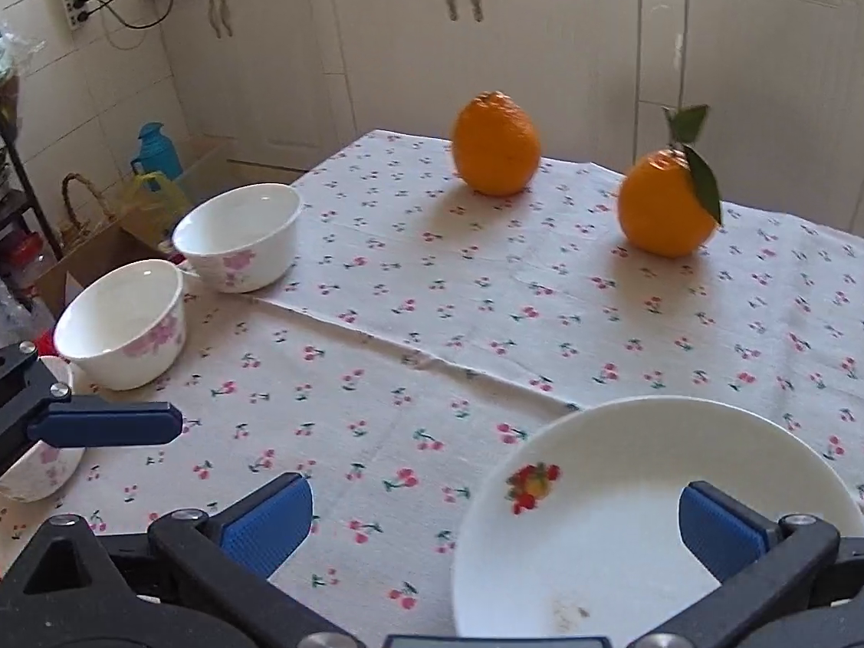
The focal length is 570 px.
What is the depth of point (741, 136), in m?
0.945
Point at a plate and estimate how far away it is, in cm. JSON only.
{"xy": [569, 542], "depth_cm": 25.8}
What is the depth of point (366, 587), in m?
0.254
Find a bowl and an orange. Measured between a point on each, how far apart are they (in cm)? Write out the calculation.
Bowl: at (96, 331), depth ≈ 36.4 cm
Orange: at (497, 151), depth ≈ 46.5 cm
Offset across the image ≈ 34.6 cm
Depth offset = 46.5 - 36.4 = 10.1 cm
Straight-line distance = √(offset across the image² + depth offset²) = √(34.6² + 10.1²) = 36.0 cm
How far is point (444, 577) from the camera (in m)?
0.258
